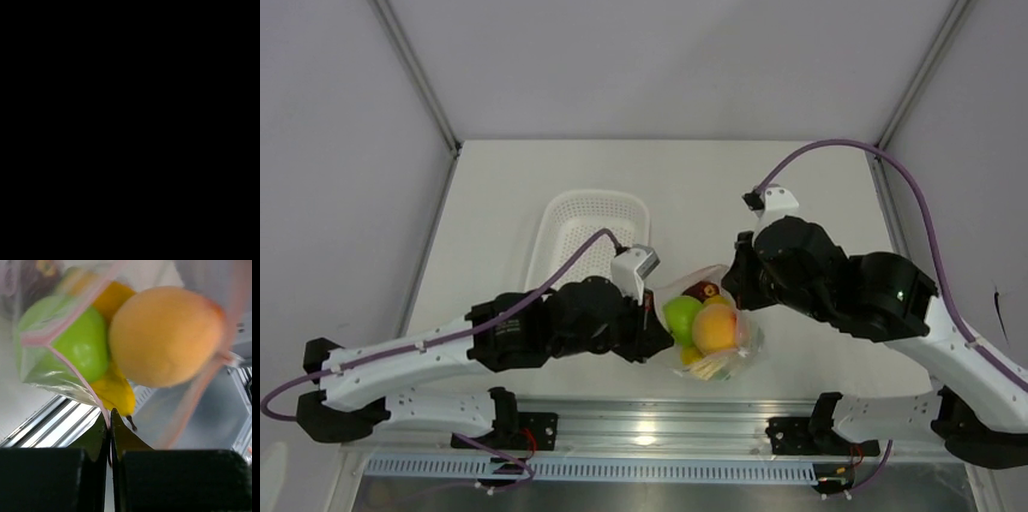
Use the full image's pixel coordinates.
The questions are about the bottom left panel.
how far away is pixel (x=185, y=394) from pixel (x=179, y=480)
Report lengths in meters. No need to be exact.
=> 0.59 meters
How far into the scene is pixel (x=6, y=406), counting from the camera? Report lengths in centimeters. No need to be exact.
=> 33 centimeters
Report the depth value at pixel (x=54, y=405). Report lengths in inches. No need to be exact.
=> 15 inches
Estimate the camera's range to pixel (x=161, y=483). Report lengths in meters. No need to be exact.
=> 0.03 meters
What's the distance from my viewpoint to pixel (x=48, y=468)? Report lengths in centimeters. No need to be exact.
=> 3 centimeters
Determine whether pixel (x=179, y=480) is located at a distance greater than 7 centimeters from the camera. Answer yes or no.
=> no
